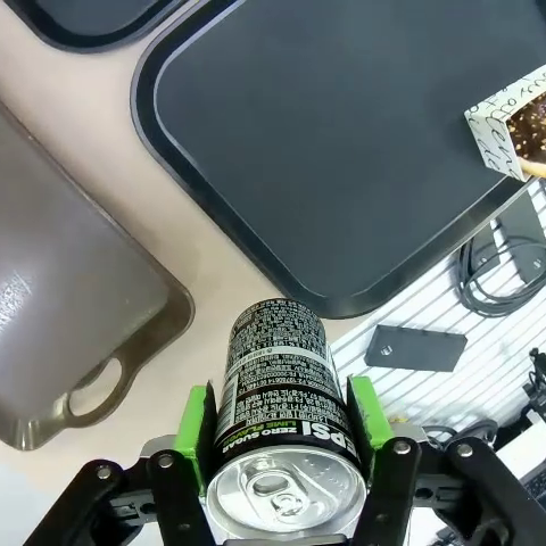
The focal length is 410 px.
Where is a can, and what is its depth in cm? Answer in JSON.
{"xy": [287, 482], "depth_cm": 10.6}
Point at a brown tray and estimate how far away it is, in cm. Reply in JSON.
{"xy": [26, 290], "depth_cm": 31.0}
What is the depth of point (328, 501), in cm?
10.8
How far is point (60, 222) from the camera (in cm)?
28.8
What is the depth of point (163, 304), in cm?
32.9
